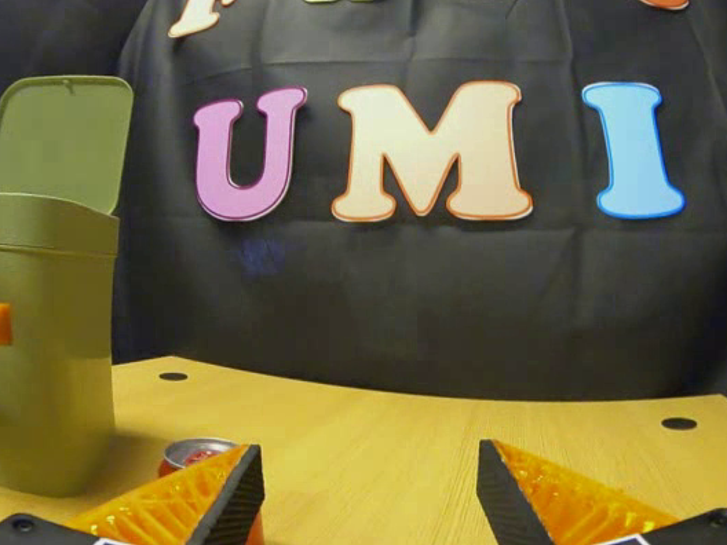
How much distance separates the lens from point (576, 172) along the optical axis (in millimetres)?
657

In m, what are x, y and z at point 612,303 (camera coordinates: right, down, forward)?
(0.408, 0.063, 0.636)

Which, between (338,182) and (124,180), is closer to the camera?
(338,182)

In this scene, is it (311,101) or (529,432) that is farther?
(311,101)

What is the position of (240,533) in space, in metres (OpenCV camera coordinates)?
(-0.037, 0.090, 0.106)

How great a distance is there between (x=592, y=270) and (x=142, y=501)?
0.710 m

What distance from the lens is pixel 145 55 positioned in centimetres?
97.8

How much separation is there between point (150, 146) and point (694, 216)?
47.78 inches

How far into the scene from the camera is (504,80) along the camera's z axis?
70.3 centimetres

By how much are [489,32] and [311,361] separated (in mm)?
818

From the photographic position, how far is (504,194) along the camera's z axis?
69.7cm

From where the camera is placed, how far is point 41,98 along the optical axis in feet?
1.223

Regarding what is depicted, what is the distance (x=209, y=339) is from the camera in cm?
91.7

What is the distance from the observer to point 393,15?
30.81 inches

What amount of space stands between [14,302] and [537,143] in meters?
0.762

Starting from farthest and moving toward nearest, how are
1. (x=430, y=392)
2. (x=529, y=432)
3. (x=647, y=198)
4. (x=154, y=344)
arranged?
1. (x=154, y=344)
2. (x=430, y=392)
3. (x=647, y=198)
4. (x=529, y=432)

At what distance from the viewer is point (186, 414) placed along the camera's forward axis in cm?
57.0

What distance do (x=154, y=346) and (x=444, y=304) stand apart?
28.09 inches

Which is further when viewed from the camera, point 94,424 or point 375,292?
point 375,292

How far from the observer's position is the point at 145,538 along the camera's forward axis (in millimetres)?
77

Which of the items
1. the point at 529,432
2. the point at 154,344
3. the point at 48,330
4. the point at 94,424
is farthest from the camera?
the point at 154,344

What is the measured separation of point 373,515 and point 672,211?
0.679 m

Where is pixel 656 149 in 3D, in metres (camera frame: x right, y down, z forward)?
(0.509, -0.236, 0.605)
